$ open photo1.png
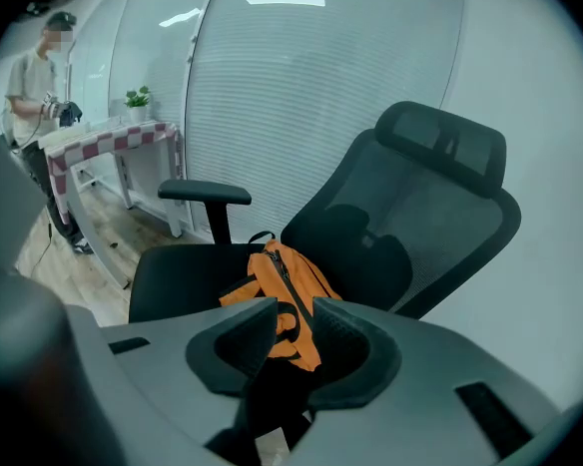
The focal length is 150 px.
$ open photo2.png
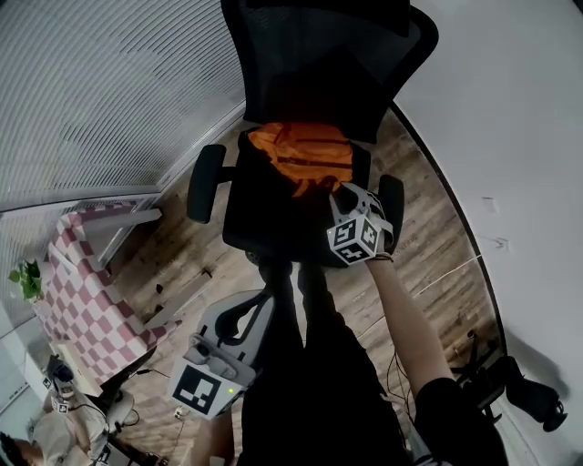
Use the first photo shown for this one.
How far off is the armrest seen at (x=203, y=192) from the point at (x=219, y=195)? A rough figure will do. 5 cm
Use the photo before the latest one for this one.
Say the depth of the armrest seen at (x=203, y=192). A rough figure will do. 35 cm
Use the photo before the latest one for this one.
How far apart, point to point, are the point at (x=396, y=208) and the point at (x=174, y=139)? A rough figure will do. 101 cm
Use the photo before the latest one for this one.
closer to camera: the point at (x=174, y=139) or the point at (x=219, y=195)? The point at (x=219, y=195)
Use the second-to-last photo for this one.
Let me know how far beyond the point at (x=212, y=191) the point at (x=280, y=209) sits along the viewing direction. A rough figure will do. 41 cm
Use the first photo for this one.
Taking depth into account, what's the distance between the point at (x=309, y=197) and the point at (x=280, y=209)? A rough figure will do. 17 cm
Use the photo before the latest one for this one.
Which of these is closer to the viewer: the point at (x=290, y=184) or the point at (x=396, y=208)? The point at (x=396, y=208)
